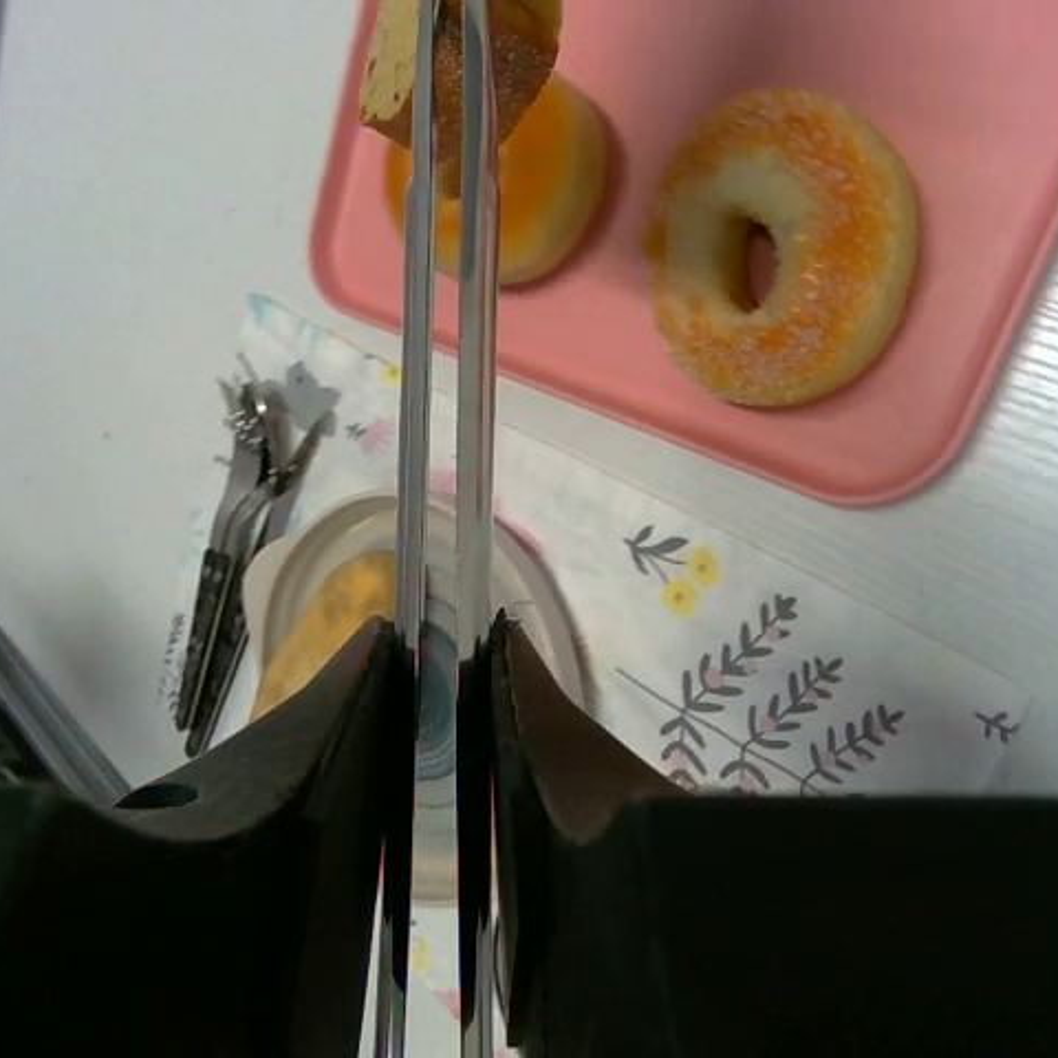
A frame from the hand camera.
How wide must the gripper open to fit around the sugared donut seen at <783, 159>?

I'd say 3.3 in.

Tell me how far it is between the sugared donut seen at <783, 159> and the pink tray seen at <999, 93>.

That's roughly 2.5 in.

